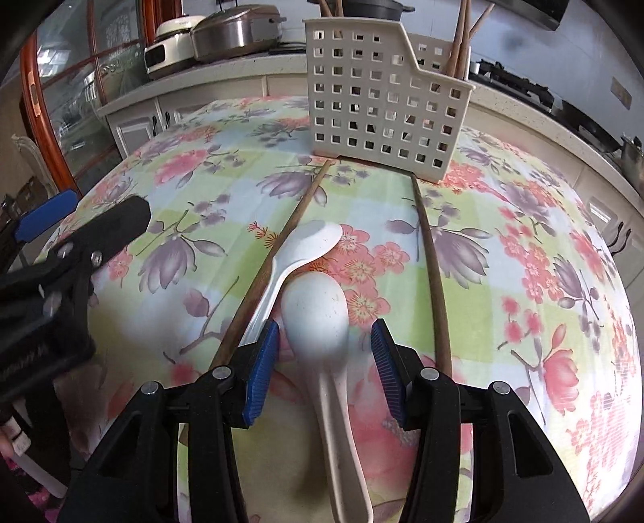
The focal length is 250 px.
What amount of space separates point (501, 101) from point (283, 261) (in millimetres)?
466

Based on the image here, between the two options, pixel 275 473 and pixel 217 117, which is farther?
pixel 217 117

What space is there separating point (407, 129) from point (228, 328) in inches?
8.33

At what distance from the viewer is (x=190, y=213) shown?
0.194m

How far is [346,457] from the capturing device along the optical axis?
0.289 ft

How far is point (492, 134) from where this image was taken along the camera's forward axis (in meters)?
0.350

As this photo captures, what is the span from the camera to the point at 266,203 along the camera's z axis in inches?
7.82

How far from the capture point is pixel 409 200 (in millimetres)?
203

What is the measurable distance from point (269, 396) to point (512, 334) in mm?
154

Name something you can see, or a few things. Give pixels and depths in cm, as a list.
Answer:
- perforated caddy [385, 100]: 17.5 cm
- smaller spoon [309, 246]: 15.5 cm
- larger white spoon [317, 318]: 11.8 cm

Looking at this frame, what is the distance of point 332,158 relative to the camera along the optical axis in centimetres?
24.6

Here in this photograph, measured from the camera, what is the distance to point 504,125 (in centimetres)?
32.4

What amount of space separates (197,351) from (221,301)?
1.38 inches

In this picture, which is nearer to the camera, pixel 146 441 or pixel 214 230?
pixel 146 441

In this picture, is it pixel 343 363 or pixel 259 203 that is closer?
pixel 343 363

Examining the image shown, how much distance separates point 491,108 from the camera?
30.4 centimetres

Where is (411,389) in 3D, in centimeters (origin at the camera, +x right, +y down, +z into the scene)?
(3.0, 4.1, 7.2)

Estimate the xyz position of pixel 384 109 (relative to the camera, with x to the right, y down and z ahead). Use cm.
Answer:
(5.3, -13.8, 18.2)
